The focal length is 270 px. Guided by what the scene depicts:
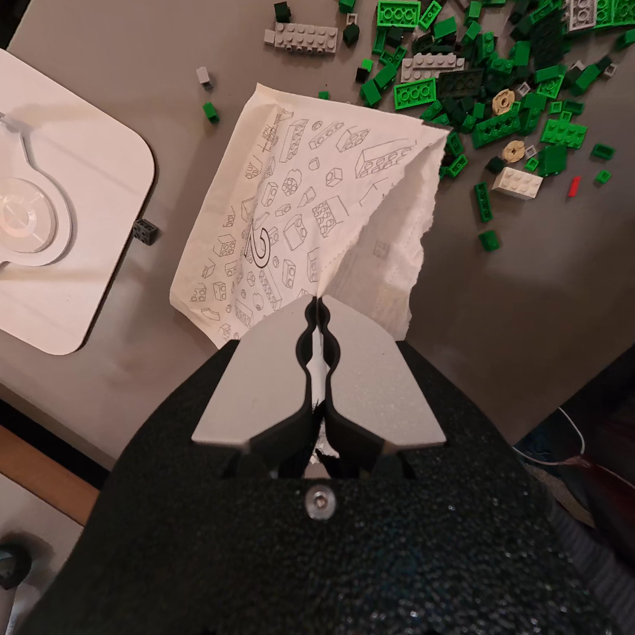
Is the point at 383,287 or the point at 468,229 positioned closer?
the point at 383,287

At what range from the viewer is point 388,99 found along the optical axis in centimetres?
21.8

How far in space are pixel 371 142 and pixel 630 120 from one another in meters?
0.251

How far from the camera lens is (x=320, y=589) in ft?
0.131

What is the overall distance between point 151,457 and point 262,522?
0.031 meters

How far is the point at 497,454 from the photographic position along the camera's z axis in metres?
0.061

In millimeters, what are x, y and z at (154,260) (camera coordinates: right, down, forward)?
(-152, -53, 248)

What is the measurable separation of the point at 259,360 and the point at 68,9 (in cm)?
33.4

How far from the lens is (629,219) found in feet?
0.759

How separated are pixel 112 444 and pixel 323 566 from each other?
1.137 ft

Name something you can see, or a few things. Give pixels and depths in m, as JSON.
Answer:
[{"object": "white paper bag", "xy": [295, 206], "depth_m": 0.156}, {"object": "white rounded board", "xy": [68, 213], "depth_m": 0.235}]

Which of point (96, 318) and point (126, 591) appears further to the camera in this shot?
point (96, 318)

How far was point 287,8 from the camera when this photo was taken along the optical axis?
199 mm

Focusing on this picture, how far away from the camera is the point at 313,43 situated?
20.5 cm

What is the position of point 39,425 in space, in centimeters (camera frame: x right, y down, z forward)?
(-29.8, 11.6, 28.5)

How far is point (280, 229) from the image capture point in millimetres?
162

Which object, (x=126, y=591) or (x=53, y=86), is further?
(x=53, y=86)

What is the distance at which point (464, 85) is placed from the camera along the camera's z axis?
0.685ft
